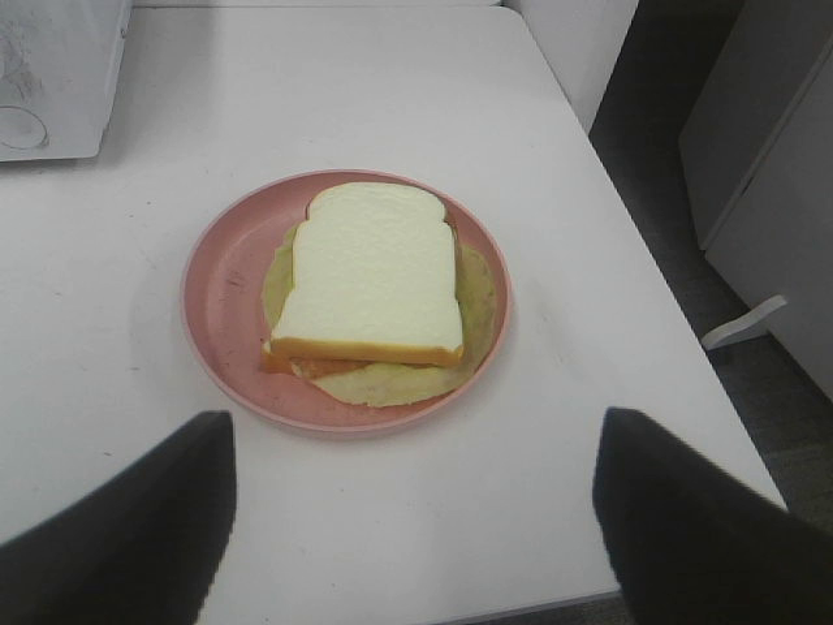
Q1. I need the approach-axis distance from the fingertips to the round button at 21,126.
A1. About 36.4 cm.

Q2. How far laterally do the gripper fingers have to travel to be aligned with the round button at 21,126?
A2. Just about 26.2 cm to the left.

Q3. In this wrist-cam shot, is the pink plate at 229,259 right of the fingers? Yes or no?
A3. No

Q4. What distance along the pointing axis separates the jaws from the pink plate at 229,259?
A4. Estimated 31.6 cm.

